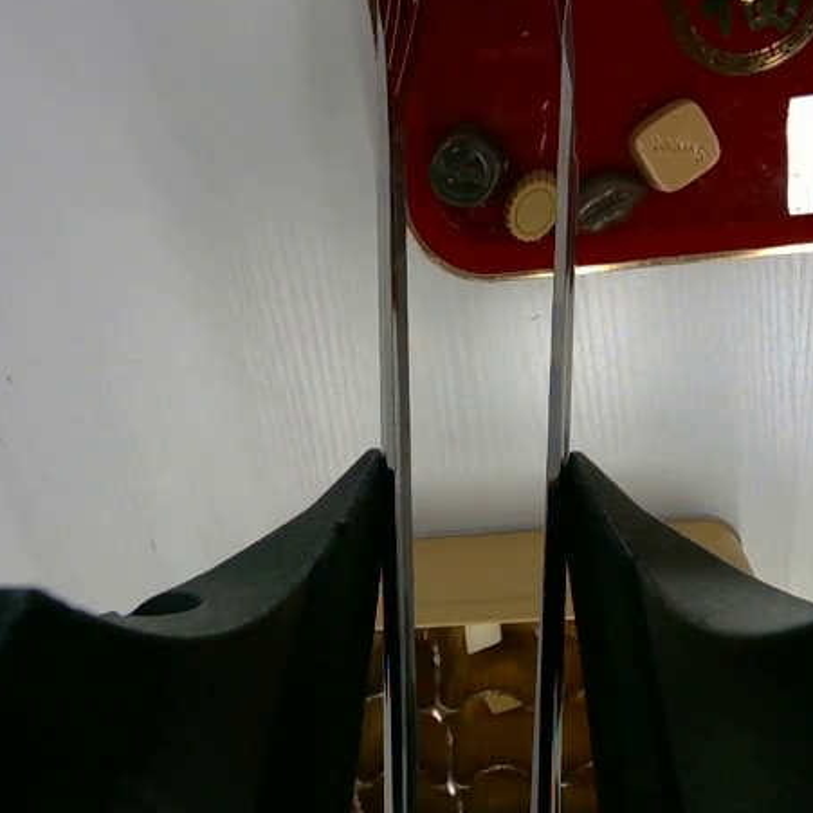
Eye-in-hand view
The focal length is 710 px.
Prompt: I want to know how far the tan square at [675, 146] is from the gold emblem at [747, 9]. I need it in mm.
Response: Looks like 48 mm.

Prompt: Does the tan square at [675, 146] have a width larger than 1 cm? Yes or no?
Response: yes

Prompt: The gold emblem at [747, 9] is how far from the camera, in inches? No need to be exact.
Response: 9 in, roughly.

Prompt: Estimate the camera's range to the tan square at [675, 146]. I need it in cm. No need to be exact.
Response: Depth: 24 cm.

